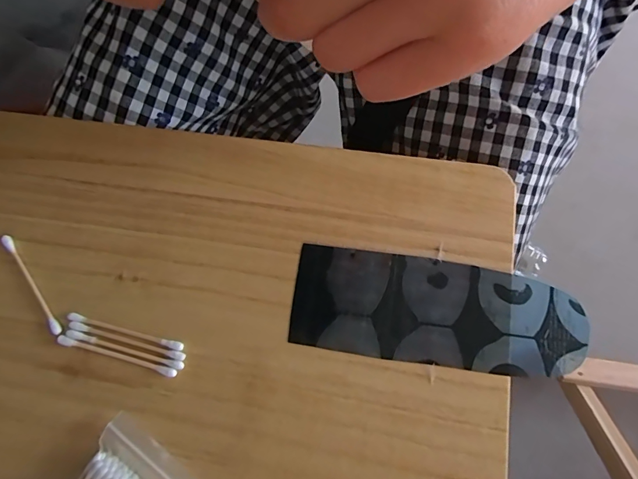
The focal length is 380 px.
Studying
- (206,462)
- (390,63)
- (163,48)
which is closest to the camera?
(390,63)

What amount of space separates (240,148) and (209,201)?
0.129 feet

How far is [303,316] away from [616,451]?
1.915ft

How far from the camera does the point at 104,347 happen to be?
22.6 cm

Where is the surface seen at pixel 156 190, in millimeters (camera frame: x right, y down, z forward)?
(-103, -31, 244)

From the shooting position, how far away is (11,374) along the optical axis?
22.5 centimetres

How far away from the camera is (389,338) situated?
0.739 ft

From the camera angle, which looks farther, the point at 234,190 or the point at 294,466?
the point at 234,190

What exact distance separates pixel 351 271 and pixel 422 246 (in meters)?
0.047

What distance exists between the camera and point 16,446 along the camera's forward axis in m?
0.214

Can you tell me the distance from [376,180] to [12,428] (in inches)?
10.05

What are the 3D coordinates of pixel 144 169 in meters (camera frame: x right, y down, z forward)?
(-0.113, -0.045, 0.248)

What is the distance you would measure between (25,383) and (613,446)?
701 mm

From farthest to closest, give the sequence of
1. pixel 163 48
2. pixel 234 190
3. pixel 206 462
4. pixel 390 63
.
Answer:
pixel 163 48 > pixel 234 190 > pixel 206 462 > pixel 390 63

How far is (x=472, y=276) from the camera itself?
23.2cm

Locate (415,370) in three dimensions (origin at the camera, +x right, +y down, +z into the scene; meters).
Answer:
(0.056, 0.075, 0.222)

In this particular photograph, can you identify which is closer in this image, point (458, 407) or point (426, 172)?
point (458, 407)

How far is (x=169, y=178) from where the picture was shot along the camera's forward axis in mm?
246

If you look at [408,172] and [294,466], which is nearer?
[294,466]

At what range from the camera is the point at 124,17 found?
256mm

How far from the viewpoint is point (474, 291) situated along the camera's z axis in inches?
9.06

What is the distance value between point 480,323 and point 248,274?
5.54 inches

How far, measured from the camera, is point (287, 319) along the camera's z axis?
22.8 cm
